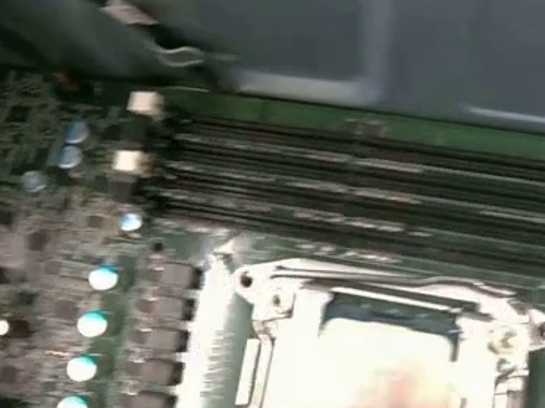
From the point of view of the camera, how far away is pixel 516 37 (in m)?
0.141

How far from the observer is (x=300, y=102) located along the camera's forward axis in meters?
0.207

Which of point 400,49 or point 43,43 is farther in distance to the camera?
point 43,43

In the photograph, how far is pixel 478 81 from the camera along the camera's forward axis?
0.167 meters

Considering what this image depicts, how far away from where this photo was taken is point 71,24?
7.26 inches

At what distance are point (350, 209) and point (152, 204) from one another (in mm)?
66

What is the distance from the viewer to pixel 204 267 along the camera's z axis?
0.196 meters

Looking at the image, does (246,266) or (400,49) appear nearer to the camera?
(400,49)

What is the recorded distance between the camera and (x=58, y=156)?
215mm

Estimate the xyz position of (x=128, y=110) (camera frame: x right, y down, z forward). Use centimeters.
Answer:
(-5.1, -3.3, 21.5)

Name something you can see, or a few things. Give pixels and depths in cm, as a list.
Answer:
- cpu (382, 372): 17.1 cm

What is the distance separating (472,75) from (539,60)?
2.0 centimetres

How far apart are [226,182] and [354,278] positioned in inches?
2.12

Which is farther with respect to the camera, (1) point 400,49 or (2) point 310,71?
(2) point 310,71

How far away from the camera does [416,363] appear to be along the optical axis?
17.0 cm

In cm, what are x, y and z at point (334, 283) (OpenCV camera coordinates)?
(2.0, 2.6, 18.5)

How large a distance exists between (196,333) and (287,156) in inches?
2.60

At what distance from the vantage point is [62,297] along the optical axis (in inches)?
7.94
